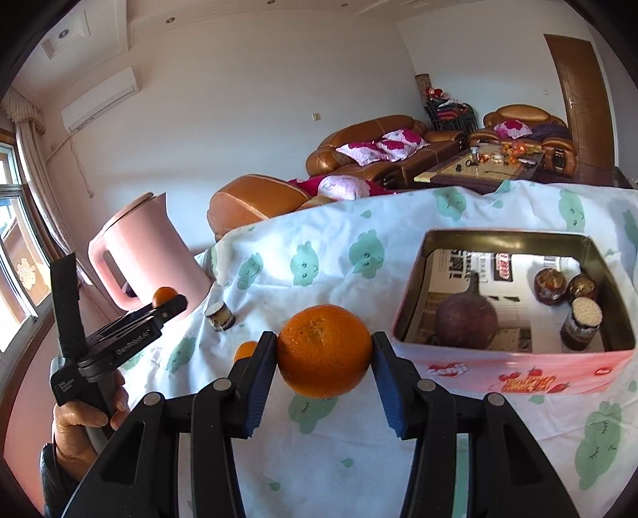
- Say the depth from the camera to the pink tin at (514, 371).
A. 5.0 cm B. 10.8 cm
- B
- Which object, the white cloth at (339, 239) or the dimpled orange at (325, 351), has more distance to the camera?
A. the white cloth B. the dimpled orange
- A
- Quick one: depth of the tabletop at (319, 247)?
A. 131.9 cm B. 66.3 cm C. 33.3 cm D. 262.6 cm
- C
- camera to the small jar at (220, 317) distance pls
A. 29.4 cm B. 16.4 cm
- A
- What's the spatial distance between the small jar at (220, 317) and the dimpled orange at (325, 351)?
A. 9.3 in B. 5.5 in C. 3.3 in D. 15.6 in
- A
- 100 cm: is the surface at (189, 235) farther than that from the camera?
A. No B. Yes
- B
